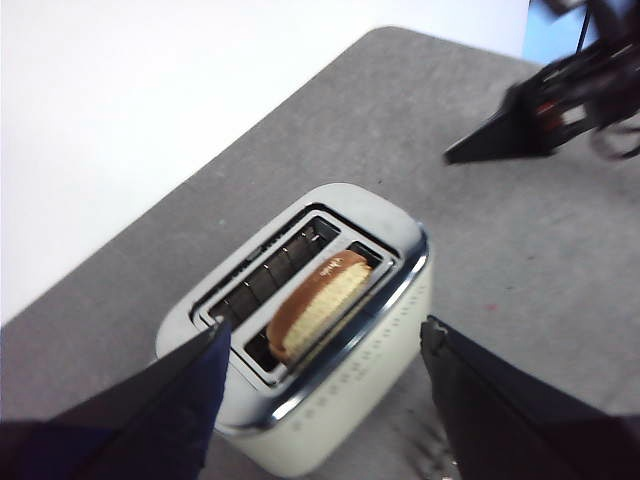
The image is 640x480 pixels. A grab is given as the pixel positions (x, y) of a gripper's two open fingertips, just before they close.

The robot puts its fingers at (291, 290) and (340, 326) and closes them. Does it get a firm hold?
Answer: Yes

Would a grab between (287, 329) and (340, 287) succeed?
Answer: No

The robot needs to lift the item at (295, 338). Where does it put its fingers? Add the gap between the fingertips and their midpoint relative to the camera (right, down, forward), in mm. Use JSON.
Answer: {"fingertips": [[296, 278], [345, 330]], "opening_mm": 65, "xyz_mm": [-6, 50, 361]}

